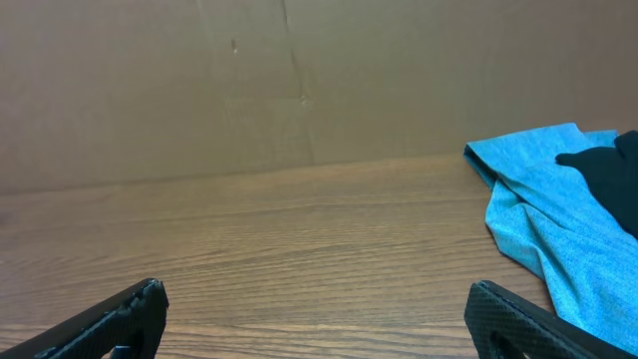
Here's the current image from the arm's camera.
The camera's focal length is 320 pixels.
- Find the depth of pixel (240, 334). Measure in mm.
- 312 millimeters
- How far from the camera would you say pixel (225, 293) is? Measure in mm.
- 365 millimeters
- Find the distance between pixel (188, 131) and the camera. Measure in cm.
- 64.8 centimeters
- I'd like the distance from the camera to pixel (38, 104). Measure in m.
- 0.664 meters
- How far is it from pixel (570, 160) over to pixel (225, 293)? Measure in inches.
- 18.7 inches
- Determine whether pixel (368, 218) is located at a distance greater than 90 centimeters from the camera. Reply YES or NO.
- NO
